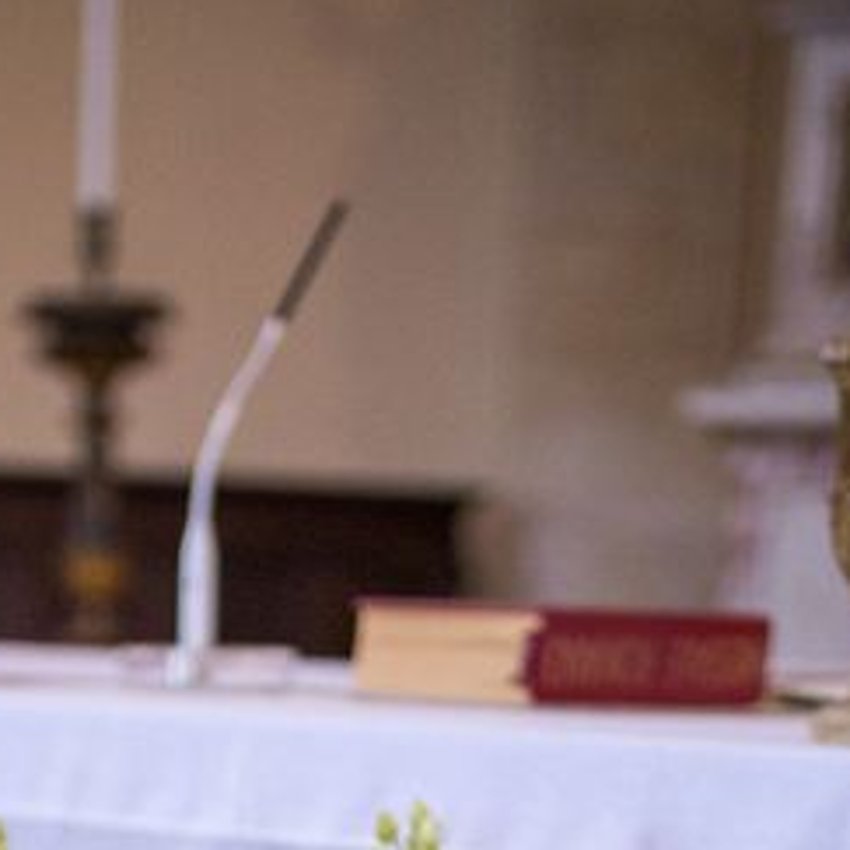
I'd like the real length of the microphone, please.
Approx. 0.37 m
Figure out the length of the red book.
Approx. 0.26 m
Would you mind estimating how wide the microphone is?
Approx. 0.02 m
